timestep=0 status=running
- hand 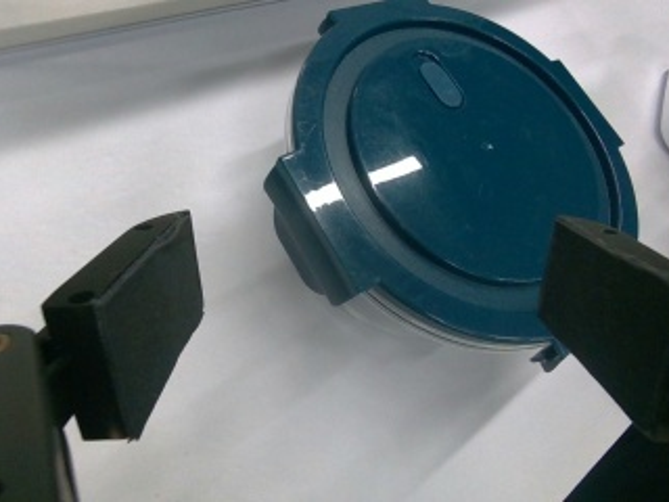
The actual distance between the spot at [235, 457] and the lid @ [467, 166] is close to 0.135 m.
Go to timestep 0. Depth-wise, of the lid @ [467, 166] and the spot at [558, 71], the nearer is the lid @ [467, 166].
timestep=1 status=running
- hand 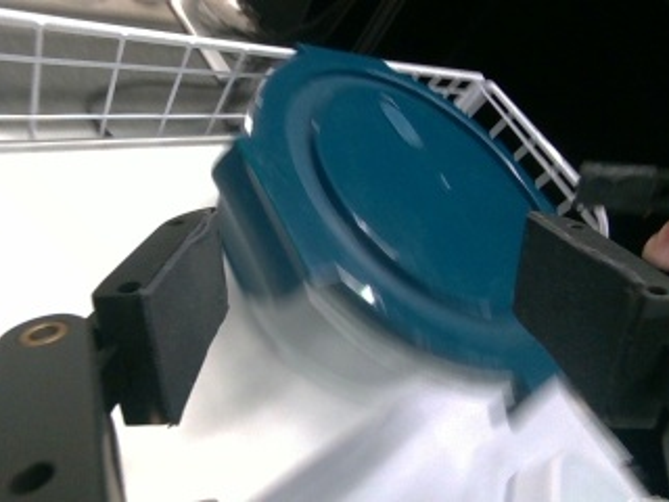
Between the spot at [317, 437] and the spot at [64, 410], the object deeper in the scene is the spot at [317, 437].
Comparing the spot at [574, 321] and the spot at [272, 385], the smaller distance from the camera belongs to the spot at [574, 321].
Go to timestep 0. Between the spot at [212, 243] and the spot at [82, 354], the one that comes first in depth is the spot at [82, 354].
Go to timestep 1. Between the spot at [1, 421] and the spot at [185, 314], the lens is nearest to the spot at [1, 421].
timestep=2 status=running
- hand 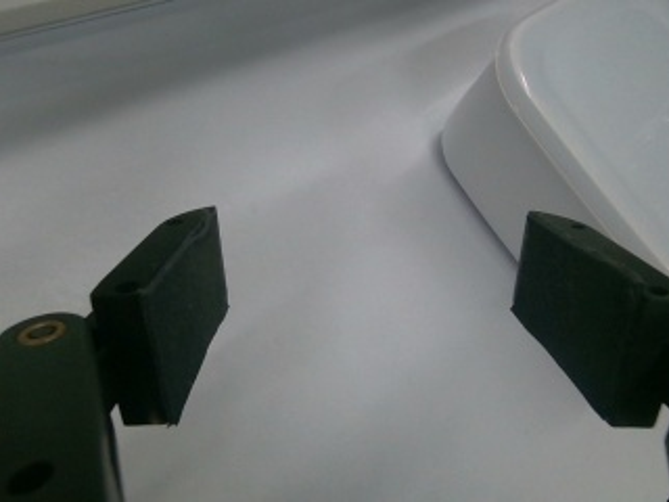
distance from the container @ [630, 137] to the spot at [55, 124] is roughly 0.210 m
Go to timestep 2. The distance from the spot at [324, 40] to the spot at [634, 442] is 0.229 m.
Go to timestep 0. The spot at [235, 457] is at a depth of 0.167 m.
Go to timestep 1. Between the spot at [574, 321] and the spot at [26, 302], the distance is 0.351 m.
